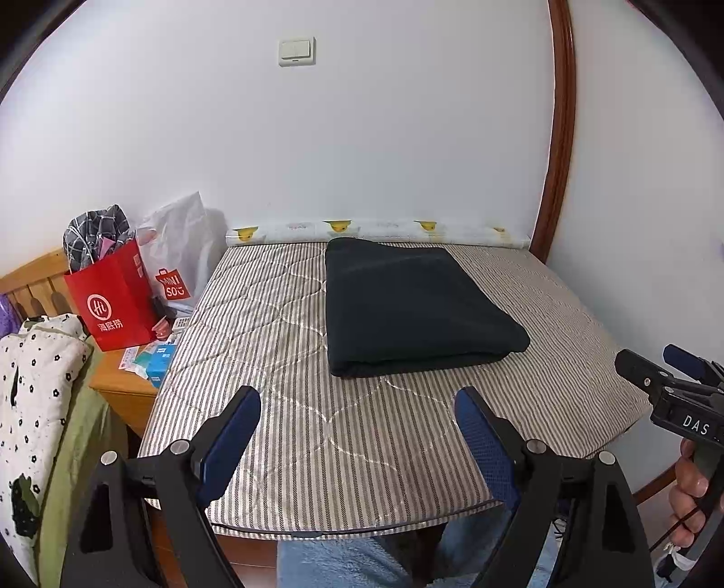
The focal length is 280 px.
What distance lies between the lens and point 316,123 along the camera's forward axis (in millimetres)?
578

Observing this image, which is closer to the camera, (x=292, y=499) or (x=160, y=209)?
(x=292, y=499)

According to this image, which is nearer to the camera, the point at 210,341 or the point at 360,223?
the point at 210,341

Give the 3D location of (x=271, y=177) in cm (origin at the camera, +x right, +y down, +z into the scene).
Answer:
(-22.7, -35.5, 64.3)

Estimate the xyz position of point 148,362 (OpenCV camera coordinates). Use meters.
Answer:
(-0.521, 0.120, 0.543)

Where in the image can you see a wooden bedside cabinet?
(122, 389)

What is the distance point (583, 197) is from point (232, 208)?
104.1cm

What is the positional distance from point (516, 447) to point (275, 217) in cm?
75.6

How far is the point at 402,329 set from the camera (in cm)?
34.9

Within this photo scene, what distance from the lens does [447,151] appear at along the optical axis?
0.648 meters

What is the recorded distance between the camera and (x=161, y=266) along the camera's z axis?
572mm

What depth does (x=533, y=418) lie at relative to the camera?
1.011 ft

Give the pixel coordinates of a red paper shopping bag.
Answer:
(112,303)

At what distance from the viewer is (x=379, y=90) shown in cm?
53.9

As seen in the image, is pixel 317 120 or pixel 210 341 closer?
pixel 210 341

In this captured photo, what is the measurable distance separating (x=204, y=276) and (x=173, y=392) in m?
0.417

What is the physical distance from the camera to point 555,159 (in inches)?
24.76

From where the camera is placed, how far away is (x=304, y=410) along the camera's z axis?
0.320m

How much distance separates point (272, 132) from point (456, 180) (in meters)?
0.521
